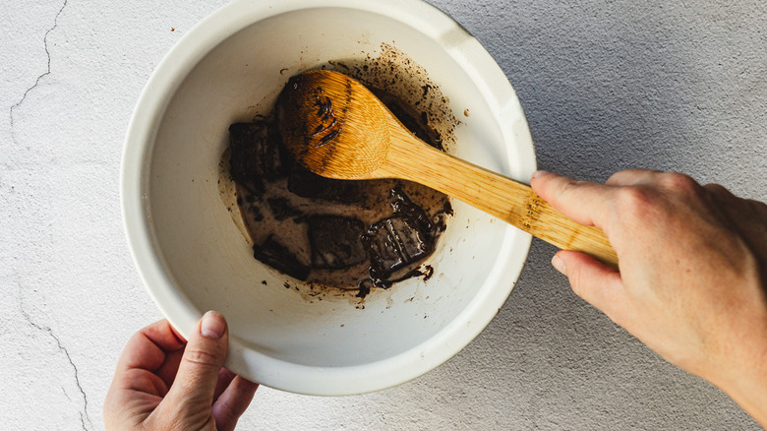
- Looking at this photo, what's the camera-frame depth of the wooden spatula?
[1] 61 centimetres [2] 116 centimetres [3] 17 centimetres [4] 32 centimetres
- [4]
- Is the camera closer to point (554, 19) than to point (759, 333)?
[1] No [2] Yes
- [1]
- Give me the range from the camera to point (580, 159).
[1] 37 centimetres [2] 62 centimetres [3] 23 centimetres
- [1]
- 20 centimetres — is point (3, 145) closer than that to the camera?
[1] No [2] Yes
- [1]
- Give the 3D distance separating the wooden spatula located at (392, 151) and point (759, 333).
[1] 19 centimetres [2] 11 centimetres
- [1]
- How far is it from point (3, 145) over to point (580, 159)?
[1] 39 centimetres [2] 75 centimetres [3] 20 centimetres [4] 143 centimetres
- [1]
